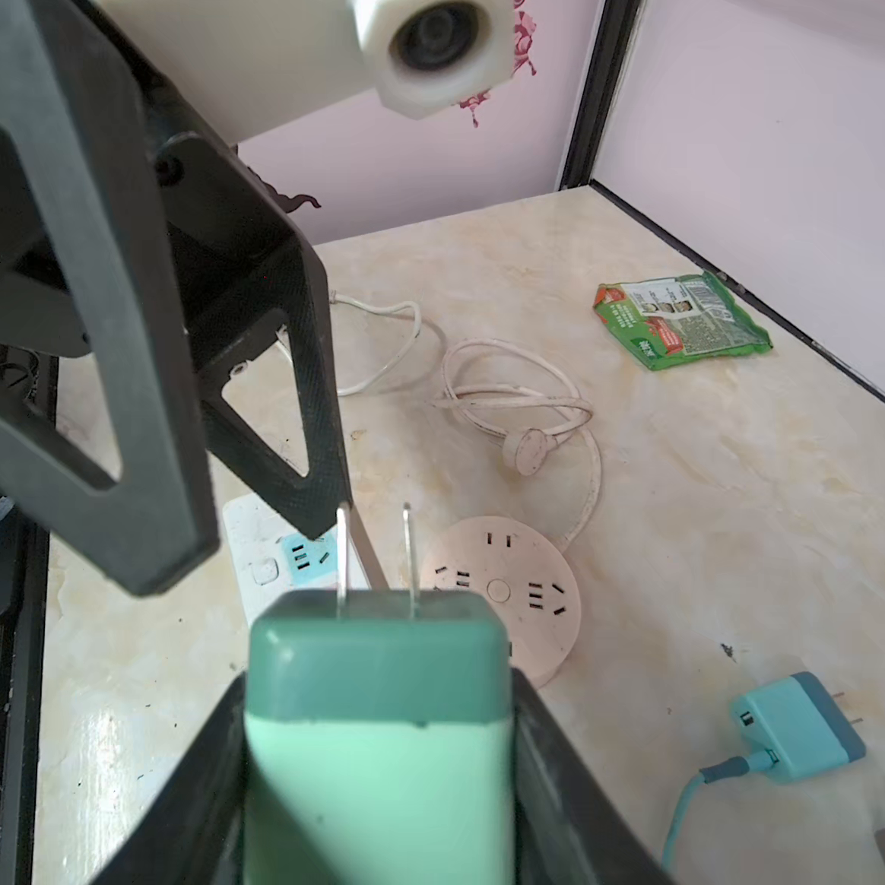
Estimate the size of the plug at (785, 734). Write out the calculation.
Physical size ≈ 5.2 cm
Edges: (753, 750), (839, 708)
Size in the image = √((839 - 753)² + (750 - 708)²) = 96 px
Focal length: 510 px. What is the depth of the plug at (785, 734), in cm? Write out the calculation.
Depth = focal length × physical size / size in the image = 510 × 5.2 / 96 = 27.6 cm
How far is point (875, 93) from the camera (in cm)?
45.3
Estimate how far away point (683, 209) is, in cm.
64.9
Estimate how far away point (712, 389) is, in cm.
47.5
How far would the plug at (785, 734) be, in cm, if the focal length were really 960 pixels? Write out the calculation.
Depth = focal length × physical size / size in the image = 960 × 5.2 / 96 = 52.0 cm
